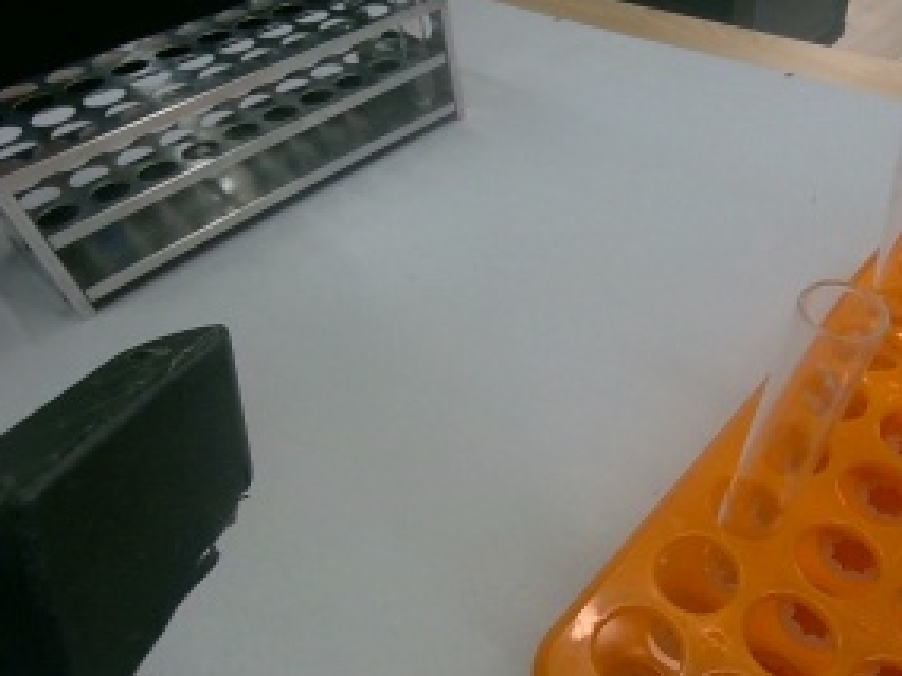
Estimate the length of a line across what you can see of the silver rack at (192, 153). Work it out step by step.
Real size ~ 24.1 cm
Opposite edges: (0, 216), (453, 58)
Size in the image = sqrt((453 - 0)**2 + (216 - 58)**2) = 480 px
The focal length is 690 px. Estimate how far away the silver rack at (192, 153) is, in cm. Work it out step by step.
Distance = focal length * real size / size in the image = 690 * 24.1 / 480 = 34.6 cm
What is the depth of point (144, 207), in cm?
32.9
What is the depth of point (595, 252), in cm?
32.3
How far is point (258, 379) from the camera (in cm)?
28.1
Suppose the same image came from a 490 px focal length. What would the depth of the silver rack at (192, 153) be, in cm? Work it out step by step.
Distance = focal length * real size / size in the image = 490 * 24.1 / 480 = 24.6 cm
